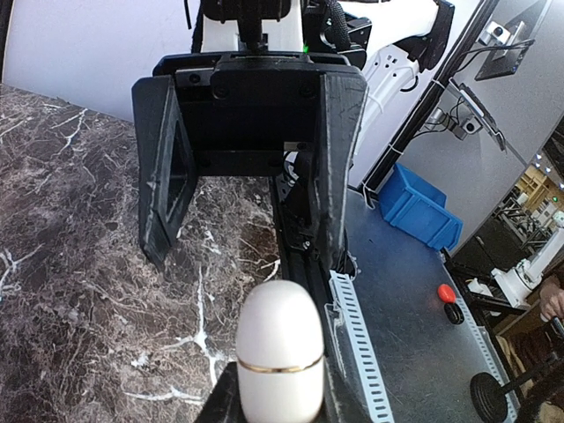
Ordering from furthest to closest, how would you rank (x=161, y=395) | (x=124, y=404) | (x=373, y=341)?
(x=373, y=341), (x=161, y=395), (x=124, y=404)

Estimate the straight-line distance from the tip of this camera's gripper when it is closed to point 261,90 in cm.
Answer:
11.7

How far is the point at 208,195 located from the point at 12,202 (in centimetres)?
30.0

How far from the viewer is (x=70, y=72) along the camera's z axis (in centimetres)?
52.0

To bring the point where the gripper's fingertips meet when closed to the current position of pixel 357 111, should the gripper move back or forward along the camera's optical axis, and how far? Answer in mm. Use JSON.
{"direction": "forward", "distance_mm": 23}

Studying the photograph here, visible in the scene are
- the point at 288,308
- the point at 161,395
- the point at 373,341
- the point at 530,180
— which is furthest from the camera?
the point at 530,180

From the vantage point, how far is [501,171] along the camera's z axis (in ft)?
3.474

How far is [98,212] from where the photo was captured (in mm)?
344

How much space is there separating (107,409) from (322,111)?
270mm

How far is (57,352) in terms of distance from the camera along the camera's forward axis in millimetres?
201

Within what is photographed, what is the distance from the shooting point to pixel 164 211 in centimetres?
10.6

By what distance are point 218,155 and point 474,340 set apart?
642mm

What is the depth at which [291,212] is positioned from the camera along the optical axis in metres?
0.524

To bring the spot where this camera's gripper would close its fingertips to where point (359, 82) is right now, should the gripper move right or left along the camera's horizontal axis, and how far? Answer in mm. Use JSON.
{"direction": "right", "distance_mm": 35}

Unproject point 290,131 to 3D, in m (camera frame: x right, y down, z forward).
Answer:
(0.008, -0.044, 0.160)

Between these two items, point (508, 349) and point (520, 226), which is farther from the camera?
point (520, 226)

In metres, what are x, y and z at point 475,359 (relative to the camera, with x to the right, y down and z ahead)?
(0.393, 0.288, 0.454)

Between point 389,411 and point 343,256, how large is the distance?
0.926 feet

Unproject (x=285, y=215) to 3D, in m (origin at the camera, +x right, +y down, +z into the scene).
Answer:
(0.018, 0.005, 0.522)

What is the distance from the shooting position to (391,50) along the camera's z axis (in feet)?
1.282

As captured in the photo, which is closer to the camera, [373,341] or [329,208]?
[329,208]

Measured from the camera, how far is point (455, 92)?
663 mm

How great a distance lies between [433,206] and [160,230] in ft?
2.351

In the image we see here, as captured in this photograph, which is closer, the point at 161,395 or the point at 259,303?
the point at 259,303

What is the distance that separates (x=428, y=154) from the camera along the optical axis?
975 millimetres

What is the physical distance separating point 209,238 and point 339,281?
0.213 meters

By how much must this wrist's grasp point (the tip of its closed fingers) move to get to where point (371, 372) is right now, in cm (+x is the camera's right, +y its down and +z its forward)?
(12.4, 15.4, 25.1)
